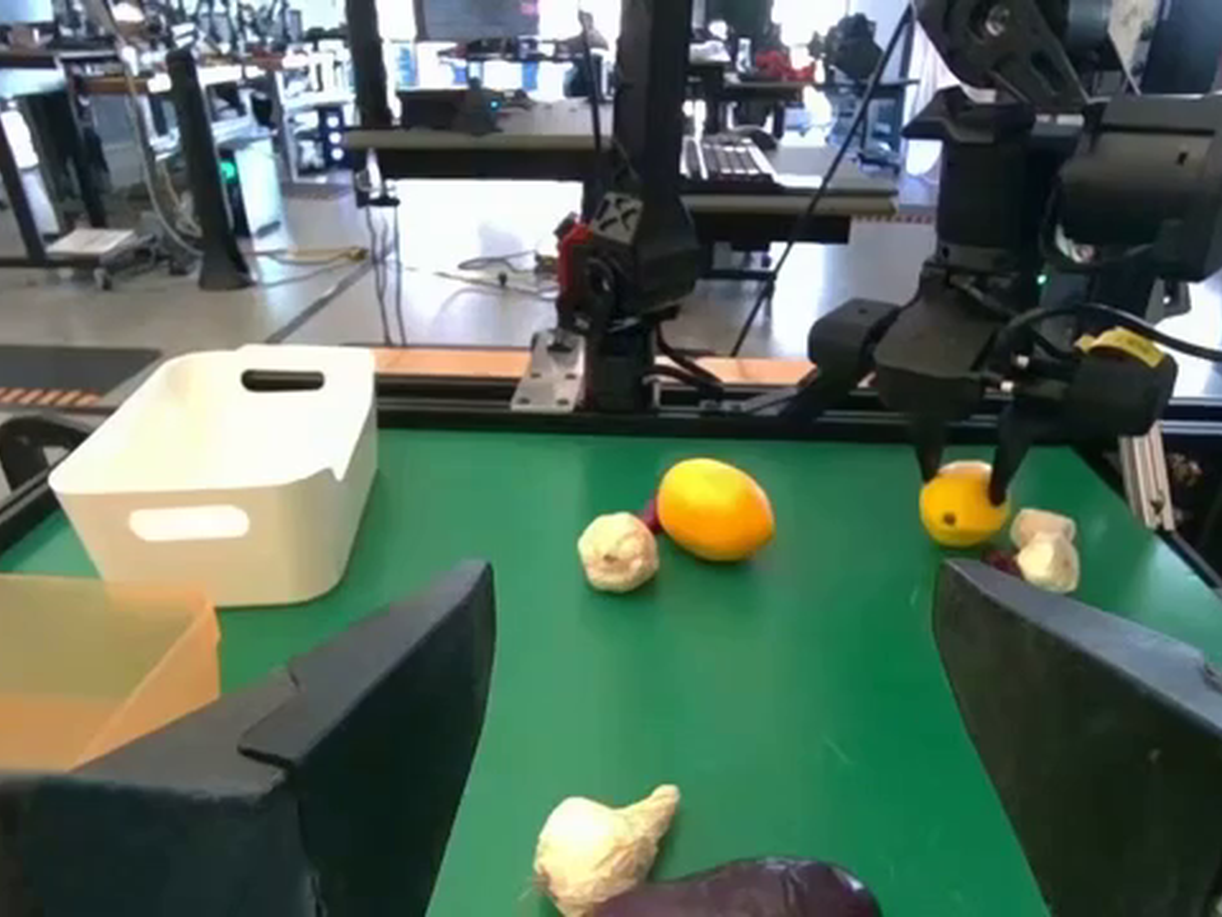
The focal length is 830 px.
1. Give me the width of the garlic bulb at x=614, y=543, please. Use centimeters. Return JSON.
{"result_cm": 4.1}
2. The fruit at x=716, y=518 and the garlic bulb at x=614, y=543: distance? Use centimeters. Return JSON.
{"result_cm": 6.4}
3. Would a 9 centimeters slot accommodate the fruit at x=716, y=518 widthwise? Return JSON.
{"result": true}
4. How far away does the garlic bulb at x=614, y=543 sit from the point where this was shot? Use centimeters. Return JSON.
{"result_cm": 45.7}
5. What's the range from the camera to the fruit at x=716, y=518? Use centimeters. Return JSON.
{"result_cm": 48.0}
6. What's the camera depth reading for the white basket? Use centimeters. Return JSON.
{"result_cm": 57.4}
